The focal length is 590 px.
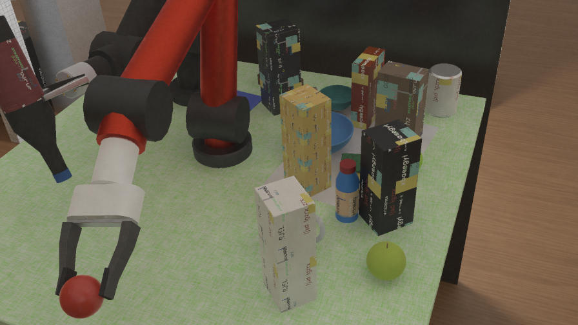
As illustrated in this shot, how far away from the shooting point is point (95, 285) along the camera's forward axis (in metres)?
0.83

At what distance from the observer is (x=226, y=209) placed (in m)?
1.17

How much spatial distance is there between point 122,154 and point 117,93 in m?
0.10

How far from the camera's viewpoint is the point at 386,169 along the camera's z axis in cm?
100.4

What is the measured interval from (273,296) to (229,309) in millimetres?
75

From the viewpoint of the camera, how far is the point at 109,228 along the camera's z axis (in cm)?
114.4

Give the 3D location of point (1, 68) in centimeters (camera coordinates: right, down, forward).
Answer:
(-48.1, -15.7, 98.7)

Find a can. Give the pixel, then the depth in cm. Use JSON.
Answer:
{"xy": [443, 90], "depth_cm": 136.1}

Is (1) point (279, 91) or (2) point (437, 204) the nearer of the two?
(2) point (437, 204)

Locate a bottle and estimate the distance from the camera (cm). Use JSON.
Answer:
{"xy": [28, 104], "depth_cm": 101.3}

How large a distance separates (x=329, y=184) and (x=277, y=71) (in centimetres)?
33.0

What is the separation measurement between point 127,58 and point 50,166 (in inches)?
10.83

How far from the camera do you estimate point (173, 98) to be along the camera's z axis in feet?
4.94

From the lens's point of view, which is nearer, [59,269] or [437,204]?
[59,269]

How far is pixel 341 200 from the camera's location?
1097mm

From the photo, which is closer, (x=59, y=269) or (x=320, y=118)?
(x=59, y=269)

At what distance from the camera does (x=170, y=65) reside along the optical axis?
3.319 feet

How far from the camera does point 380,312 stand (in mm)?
954

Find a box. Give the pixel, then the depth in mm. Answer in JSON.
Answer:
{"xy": [287, 242], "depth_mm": 876}

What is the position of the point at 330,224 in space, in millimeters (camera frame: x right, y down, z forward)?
(79, 118, 1127)
